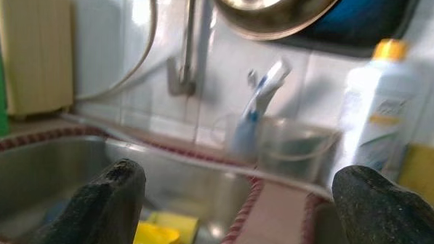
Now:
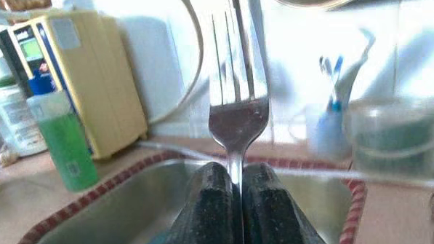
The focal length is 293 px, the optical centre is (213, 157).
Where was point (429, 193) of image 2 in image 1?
[306, 193]
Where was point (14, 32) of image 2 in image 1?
out of view
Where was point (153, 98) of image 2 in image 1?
[86, 75]
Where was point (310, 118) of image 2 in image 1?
[231, 123]
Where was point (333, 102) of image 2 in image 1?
[251, 112]
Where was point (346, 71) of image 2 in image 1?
[266, 89]
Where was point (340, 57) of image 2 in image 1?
[265, 76]
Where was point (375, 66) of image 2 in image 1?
[286, 95]
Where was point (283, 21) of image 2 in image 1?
[225, 40]
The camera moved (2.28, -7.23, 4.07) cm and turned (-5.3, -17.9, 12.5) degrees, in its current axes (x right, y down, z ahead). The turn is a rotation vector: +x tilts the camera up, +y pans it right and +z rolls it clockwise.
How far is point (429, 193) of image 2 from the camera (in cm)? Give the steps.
Match in image 1: (306, 193)
Lens distortion: small
With the camera's turn undone = (306, 193) rotated by (5.3, 17.9, -12.5) degrees = (425, 134)
Parallax in y = 134 - 193 = -59 px
Pixels from centre = 134 - 157 = -23 px
Depth = (focal length × move down - pixels from centre × move ahead) / parallax = (293 × (-7.23) - (-23) × 4.07) / (-59) = (-2118.39 - (-93.61)) / (-59) = -2024.78 / (-59) = 34.3 cm
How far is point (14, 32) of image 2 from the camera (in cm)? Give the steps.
Match in image 1: out of view, so can't triangulate
Estimated depth ≈ 54.7 cm
